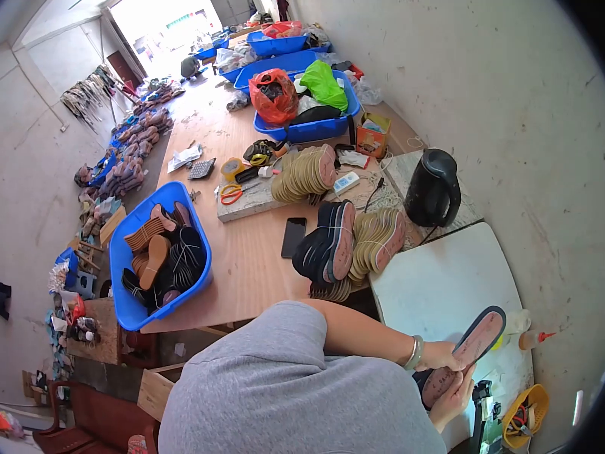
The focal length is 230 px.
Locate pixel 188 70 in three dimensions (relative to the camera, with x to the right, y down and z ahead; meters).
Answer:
(-2.299, -3.328, 3.660)

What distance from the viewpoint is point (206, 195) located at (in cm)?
108.0

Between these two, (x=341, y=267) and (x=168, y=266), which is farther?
(x=168, y=266)

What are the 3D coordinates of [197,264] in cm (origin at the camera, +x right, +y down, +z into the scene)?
(-34.6, 12.4, 70.9)

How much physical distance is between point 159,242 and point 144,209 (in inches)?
11.42

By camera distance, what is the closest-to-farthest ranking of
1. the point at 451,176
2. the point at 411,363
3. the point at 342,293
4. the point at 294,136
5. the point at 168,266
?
the point at 411,363 → the point at 451,176 → the point at 342,293 → the point at 168,266 → the point at 294,136

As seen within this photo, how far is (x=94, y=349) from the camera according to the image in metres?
0.962

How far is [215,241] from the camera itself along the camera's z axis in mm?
937

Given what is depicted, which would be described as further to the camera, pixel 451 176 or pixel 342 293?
pixel 342 293

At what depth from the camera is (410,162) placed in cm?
88.1

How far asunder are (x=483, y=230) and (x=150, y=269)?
4.095 feet

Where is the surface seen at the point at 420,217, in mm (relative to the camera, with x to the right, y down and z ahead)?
(403, -34, 722)

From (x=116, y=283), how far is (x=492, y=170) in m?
1.510

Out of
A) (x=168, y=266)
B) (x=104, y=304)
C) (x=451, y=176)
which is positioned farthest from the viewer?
(x=104, y=304)

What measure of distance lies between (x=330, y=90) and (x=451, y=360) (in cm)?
118.4

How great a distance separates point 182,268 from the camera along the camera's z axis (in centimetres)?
75.9

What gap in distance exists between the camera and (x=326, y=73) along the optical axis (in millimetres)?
1051

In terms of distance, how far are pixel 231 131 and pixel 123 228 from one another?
84.8 cm

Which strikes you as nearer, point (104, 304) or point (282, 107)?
point (282, 107)

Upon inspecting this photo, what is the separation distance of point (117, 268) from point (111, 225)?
81.3 cm

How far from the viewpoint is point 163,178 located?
1.229m

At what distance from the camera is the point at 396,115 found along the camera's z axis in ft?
3.640

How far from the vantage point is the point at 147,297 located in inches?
29.92
